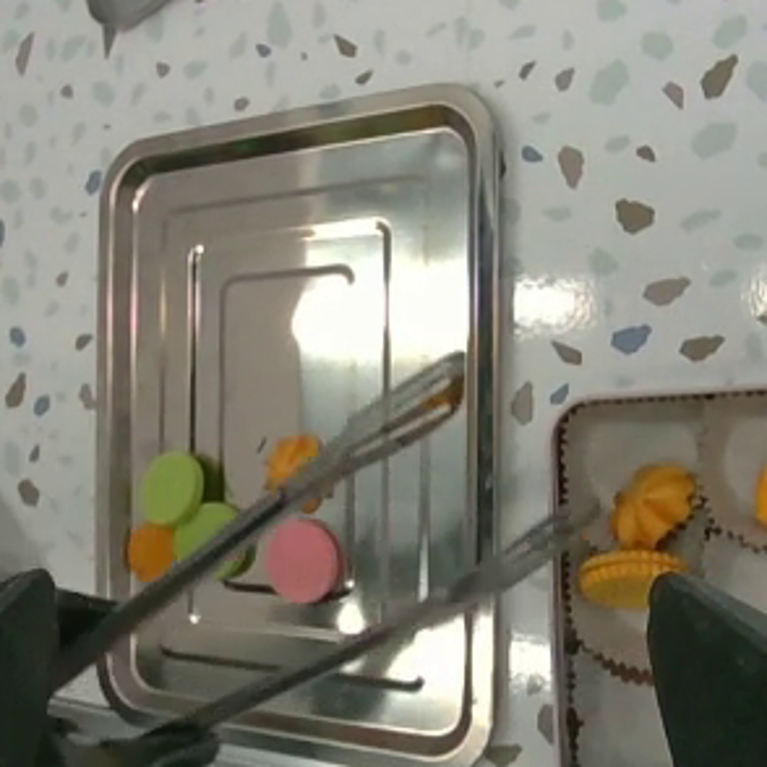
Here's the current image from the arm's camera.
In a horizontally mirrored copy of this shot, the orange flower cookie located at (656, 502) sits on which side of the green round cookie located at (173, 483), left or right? Left
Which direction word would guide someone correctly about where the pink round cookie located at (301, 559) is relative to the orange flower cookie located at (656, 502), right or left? Left
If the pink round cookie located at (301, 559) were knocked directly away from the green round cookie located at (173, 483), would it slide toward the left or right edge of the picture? Right
